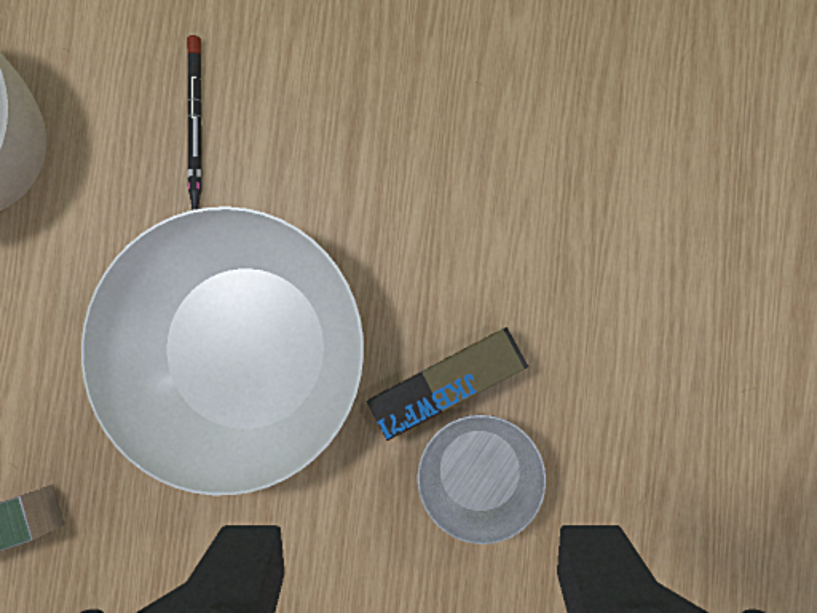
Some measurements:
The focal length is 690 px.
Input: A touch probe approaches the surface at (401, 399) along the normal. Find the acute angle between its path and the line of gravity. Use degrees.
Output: 0 degrees
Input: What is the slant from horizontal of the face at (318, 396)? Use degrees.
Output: 40 degrees
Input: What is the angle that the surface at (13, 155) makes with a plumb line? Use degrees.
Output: 7 degrees
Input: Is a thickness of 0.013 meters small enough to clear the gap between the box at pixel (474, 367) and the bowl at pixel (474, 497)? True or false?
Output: False
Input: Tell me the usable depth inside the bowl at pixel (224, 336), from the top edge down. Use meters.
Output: 0.051 meters
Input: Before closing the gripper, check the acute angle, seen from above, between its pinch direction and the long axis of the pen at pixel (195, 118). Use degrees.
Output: 89 degrees
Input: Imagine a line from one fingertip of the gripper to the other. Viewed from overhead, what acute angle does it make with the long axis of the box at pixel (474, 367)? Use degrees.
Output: 28 degrees
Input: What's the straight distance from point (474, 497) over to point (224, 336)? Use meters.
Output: 0.205 meters
